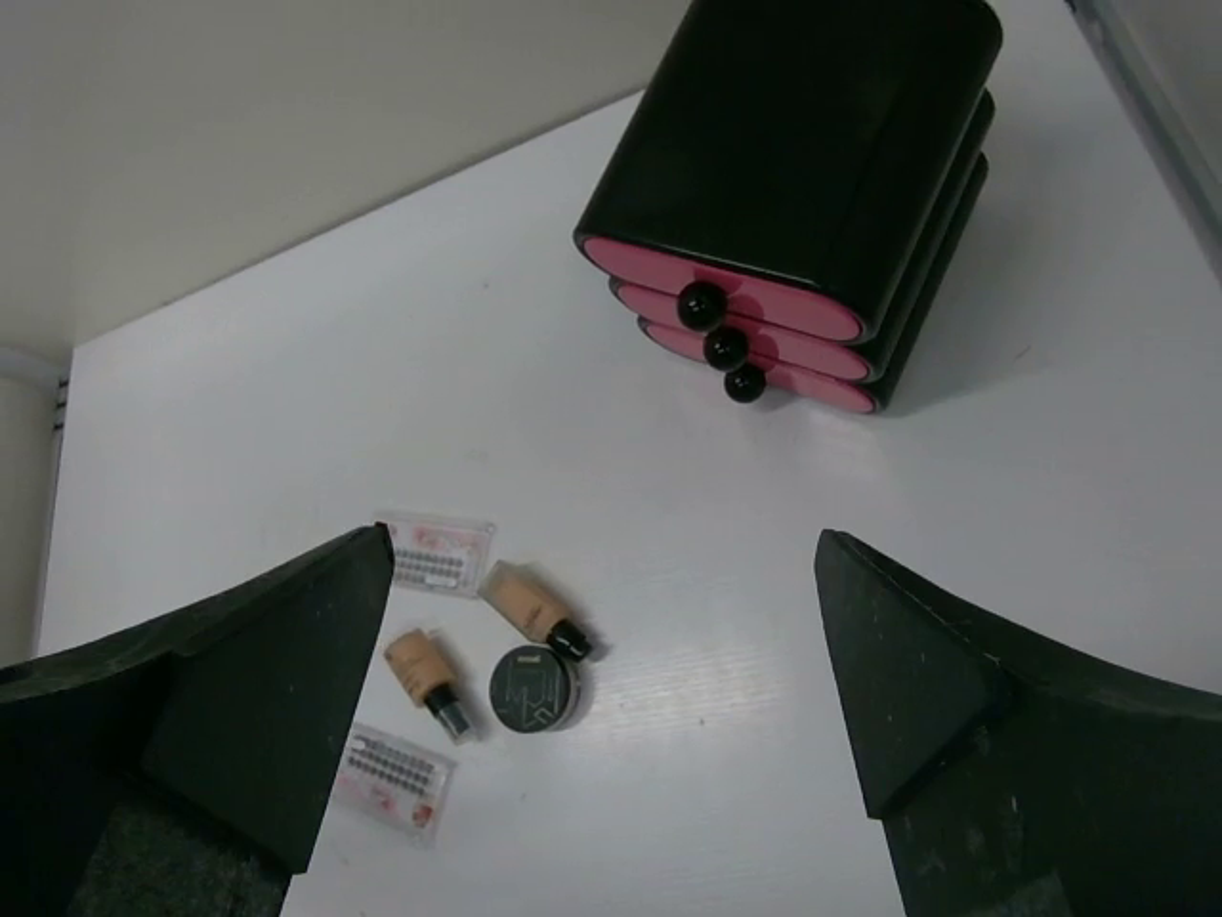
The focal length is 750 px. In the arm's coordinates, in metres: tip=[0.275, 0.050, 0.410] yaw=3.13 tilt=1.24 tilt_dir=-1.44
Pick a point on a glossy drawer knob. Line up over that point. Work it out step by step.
Glossy drawer knob: pixel (701, 300)
Going straight down, the gripper lands at: (850, 671)
Offset right in the image ≈ -0.045 m
Offset up in the image ≈ 0.194 m
Image right, in the arm's axes = (cos(yaw), sin(yaw)) = (cos(3.13), sin(3.13)) = (-1.000, 0.012)
Image up, in the arm's axes = (-sin(yaw), cos(yaw)) = (-0.012, -1.000)
Move = offset right × image right + offset up × image up = -0.045 × (-1.000, 0.012) + 0.194 × (-0.012, -1.000) = (0.043, -0.195) m
New position = tip + move = (0.275, 0.050) + (0.043, -0.195) = (0.318, -0.145) m
Length of the move = √(0.043² + (-0.195)²) = 0.200 m
Lined up before moving (within 0.02 m)? 0.200 ≥ 0.02, so no
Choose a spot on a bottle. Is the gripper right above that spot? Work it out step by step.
Bottle: pixel (510, 591)
Going straight down, the gripper lands at: (850, 671)
Offset right in the image ≈ -0.239 m
Offset up in the image ≈ 0.059 m
Image right, in the arm's axes = (cos(yaw), sin(yaw)) = (cos(3.13), sin(3.13)) = (-1.000, 0.012)
Image up, in the arm's axes = (-sin(yaw), cos(yaw)) = (-0.012, -1.000)
Move = offset right × image right + offset up × image up = -0.239 × (-1.000, 0.012) + 0.059 × (-0.012, -1.000) = (0.238, -0.062) m
New position = tip + move = (0.275, 0.050) + (0.238, -0.062) = (0.513, -0.012) m
Length of the move = √(0.238² + (-0.062)²) = 0.246 m
Lined up (within 0.02 m)? 0.246 ≥ 0.02, so no
